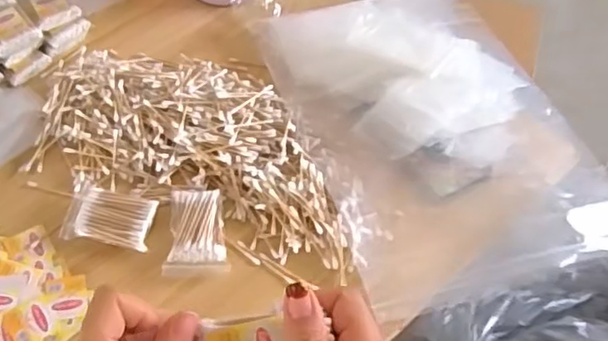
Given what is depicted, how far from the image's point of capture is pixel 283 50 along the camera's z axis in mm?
739

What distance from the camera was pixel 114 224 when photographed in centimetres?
60.1

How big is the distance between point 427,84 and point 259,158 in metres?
0.201

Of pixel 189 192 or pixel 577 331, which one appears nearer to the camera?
pixel 189 192

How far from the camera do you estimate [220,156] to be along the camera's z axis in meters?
0.646

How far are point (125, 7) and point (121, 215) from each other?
315mm

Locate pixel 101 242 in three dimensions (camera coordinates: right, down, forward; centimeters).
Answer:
(-20.7, 7.3, 60.8)

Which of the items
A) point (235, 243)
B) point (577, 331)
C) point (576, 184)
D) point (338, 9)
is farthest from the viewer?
point (577, 331)

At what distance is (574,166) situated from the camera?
0.710 metres

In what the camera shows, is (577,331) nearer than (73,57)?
No

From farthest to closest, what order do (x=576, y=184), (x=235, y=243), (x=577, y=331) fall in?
(x=577, y=331) → (x=576, y=184) → (x=235, y=243)

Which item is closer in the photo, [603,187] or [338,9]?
[603,187]

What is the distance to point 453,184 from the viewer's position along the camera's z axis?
66.8cm

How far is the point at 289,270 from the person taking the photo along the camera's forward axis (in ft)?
1.999

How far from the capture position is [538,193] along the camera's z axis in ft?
2.113

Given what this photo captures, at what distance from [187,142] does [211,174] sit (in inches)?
1.67

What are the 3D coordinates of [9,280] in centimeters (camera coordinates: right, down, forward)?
(-28.5, 10.7, 56.5)

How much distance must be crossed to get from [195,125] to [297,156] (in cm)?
11.2

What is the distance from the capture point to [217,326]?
1.137 feet

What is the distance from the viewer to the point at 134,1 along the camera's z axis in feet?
2.574

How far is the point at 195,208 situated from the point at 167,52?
0.788 ft

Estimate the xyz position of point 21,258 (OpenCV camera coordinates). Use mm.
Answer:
(-281, 87, 581)

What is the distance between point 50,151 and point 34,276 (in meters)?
0.144
